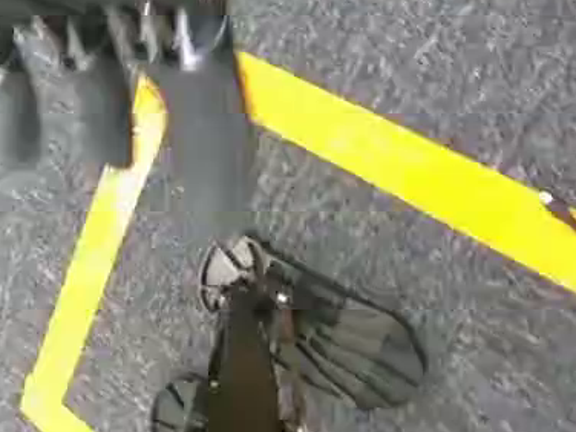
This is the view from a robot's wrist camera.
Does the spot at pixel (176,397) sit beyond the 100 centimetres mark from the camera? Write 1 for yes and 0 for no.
0
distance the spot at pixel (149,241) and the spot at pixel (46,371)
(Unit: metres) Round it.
0.26 metres
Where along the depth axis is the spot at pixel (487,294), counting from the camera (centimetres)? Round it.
58 centimetres
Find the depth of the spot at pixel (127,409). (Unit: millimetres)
785 millimetres
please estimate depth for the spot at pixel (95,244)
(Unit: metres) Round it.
0.77 metres
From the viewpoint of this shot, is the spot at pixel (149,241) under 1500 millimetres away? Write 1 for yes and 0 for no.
1
